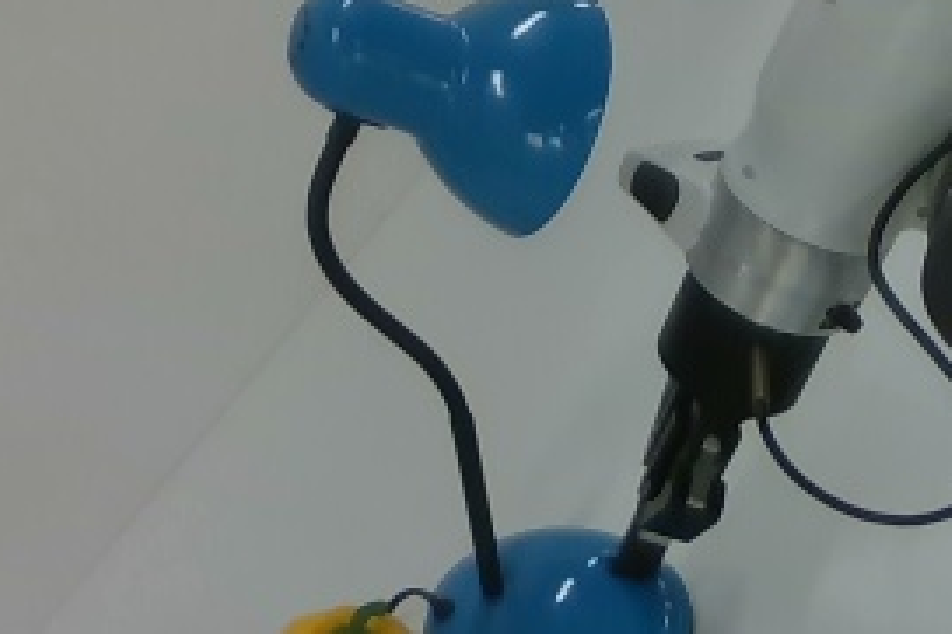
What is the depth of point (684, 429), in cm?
102.2
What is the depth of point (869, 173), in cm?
91.4
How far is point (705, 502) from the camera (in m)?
1.002
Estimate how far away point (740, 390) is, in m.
0.988
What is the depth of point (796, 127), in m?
0.912
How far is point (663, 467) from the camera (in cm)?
105.4
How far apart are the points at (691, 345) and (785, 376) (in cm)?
4.6
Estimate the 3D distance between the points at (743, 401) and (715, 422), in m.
0.017
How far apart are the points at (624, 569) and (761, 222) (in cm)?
22.5
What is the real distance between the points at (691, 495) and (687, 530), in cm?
2.7
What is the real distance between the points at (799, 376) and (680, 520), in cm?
8.8
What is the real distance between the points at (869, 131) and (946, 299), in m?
0.084
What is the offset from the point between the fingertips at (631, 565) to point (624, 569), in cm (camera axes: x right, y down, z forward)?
-0.3, 0.1, -1.5
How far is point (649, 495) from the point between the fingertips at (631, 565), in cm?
6.0
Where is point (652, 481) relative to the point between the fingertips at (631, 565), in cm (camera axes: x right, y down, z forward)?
1.1, -4.3, -5.3
